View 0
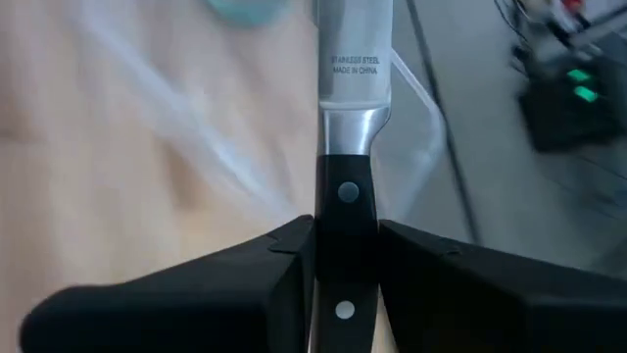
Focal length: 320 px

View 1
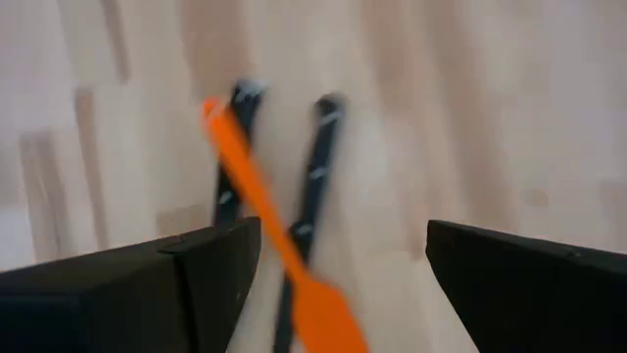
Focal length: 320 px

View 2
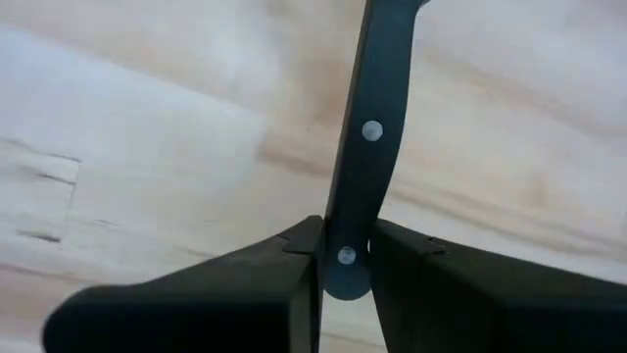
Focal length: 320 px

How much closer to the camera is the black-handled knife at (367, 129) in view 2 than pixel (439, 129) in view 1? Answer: 0.144 meters
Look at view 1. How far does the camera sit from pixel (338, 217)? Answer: approx. 0.231 meters
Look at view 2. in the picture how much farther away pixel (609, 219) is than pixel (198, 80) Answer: approx. 0.038 meters
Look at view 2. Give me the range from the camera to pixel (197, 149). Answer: approx. 0.140 meters
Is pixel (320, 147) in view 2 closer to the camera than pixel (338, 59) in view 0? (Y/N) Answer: N
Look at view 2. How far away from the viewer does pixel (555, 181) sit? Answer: approx. 0.167 meters
